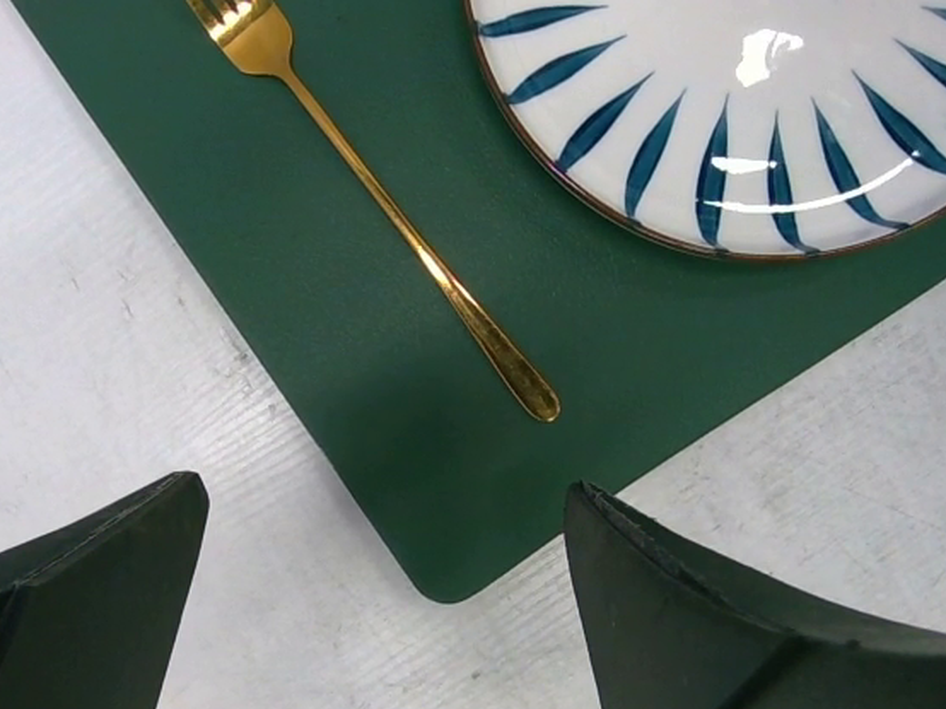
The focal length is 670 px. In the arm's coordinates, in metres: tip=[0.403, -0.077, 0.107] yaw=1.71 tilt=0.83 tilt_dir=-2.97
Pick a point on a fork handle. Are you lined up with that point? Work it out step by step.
Fork handle: pixel (535, 393)
Where the gripper would land, going straight down: (401, 451)
Offset right in the picture ~ 0.046 m
Offset up in the picture ~ 0.021 m
Picture right, in the arm's axes = (cos(yaw), sin(yaw)) = (cos(1.71), sin(1.71)) = (-0.139, 0.990)
Picture up, in the arm's axes = (-sin(yaw), cos(yaw)) = (-0.990, -0.139)
Move = offset right * picture right + offset up * picture up = 0.046 * (-0.139, 0.990) + 0.021 * (-0.990, -0.139) = (-0.027, 0.043) m
Target = tip + move = (0.403, -0.077) + (-0.027, 0.043) = (0.376, -0.034) m
Length of the move = sqrt((-0.027)**2 + 0.043**2) = 0.051 m
Lined up (within 0.02 m)? 0.051 >= 0.02, so no
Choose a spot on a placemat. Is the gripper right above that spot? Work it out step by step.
Placemat: pixel (656, 340)
Where the gripper would land, going straight down: (401, 451)
Offset right in the picture ~ 0.088 m
Offset up in the picture ~ 0.040 m
Picture right, in the arm's axes = (cos(yaw), sin(yaw)) = (cos(1.71), sin(1.71)) = (-0.139, 0.990)
Picture up, in the arm's axes = (-sin(yaw), cos(yaw)) = (-0.990, -0.139)
Move = offset right * picture right + offset up * picture up = 0.088 * (-0.139, 0.990) + 0.040 * (-0.990, -0.139) = (-0.052, 0.082) m
Target = tip + move = (0.403, -0.077) + (-0.052, 0.082) = (0.351, 0.005) m
Length of the move = sqrt((-0.052)**2 + 0.082**2) = 0.097 m
Lined up (within 0.02 m)? 0.097 >= 0.02, so no
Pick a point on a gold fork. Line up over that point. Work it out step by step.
Gold fork: pixel (250, 29)
Where the gripper would land, going straight down: (401, 451)
Offset right in the picture ~ -0.053 m
Offset up in the picture ~ 0.145 m
Picture right, in the arm's axes = (cos(yaw), sin(yaw)) = (cos(1.71), sin(1.71)) = (-0.139, 0.990)
Picture up, in the arm's axes = (-sin(yaw), cos(yaw)) = (-0.990, -0.139)
Move = offset right * picture right + offset up * picture up = -0.053 * (-0.139, 0.990) + 0.145 * (-0.990, -0.139) = (-0.136, -0.073) m
Target = tip + move = (0.403, -0.077) + (-0.136, -0.073) = (0.267, -0.150) m
Length of the move = sqrt((-0.136)**2 + (-0.073)**2) = 0.154 m
Lined up before the move (within 0.02 m)? 0.154 >= 0.02, so no
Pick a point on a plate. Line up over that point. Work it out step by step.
Plate: pixel (781, 128)
Where the gripper would land, going straight down: (401, 451)
Offset right in the picture ~ 0.126 m
Offset up in the picture ~ 0.111 m
Picture right, in the arm's axes = (cos(yaw), sin(yaw)) = (cos(1.71), sin(1.71)) = (-0.139, 0.990)
Picture up, in the arm's axes = (-sin(yaw), cos(yaw)) = (-0.990, -0.139)
Move = offset right * picture right + offset up * picture up = 0.126 * (-0.139, 0.990) + 0.111 * (-0.990, -0.139) = (-0.127, 0.109) m
Target = tip + move = (0.403, -0.077) + (-0.127, 0.109) = (0.276, 0.032) m
Length of the move = sqrt((-0.127)**2 + 0.109**2) = 0.167 m
Lined up before the move (within 0.02 m)? 0.167 >= 0.02, so no
